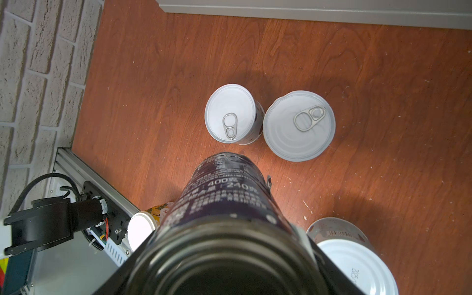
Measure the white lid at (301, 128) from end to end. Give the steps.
Physical size ~ 7.3 cm
Edges: (274, 101), (323, 150)
Size in the image = sqrt((323 - 274)**2 + (150 - 101)**2) = 69 px
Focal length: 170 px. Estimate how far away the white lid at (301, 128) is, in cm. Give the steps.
Distance = focal length * physical size / size in the image = 170 * 7.3 / 69 = 18.0 cm
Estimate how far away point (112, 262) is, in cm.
40.9
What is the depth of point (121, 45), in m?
0.439
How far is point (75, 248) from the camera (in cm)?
48.6
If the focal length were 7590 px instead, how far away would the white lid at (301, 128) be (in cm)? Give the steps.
Distance = focal length * physical size / size in the image = 7590 * 7.3 / 69 = 803.0 cm
